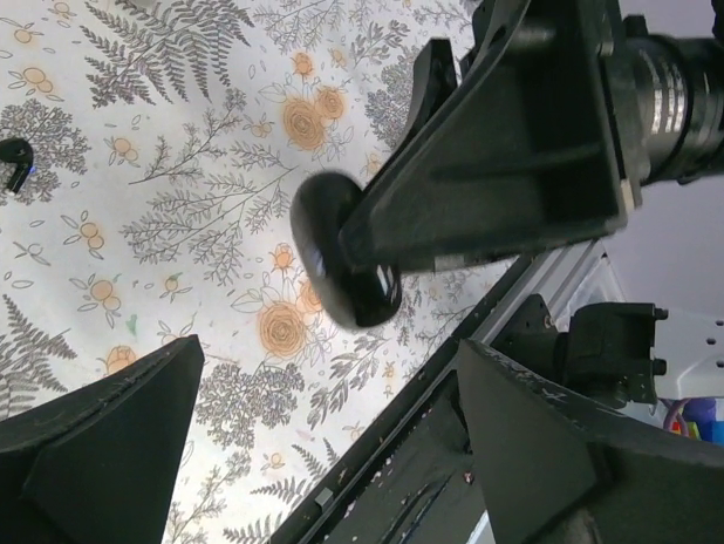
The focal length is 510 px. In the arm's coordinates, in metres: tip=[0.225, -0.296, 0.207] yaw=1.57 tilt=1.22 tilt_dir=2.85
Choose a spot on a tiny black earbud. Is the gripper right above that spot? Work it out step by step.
Tiny black earbud: at (14, 151)
Going straight down, the gripper lands at: (125, 382)
Gap right in the image ≈ -0.075 m
Gap up in the image ≈ 0.122 m
Image right, in the arm's axes = (cos(yaw), sin(yaw)) = (cos(1.57), sin(1.57)) = (0.001, 1.000)
Image up, in the arm's axes = (-sin(yaw), cos(yaw)) = (-1.000, 0.001)
Move = gap right * image right + gap up * image up = -0.075 * (0.001, 1.000) + 0.122 * (-1.000, 0.001) = (-0.122, -0.075) m
Goal = tip + move = (0.225, -0.296) + (-0.122, -0.075) = (0.103, -0.371) m
Distance to move = sqrt((-0.122)^2 + (-0.075)^2) = 0.143 m
Lined up (within 0.02 m)? 0.143 >= 0.02, so no
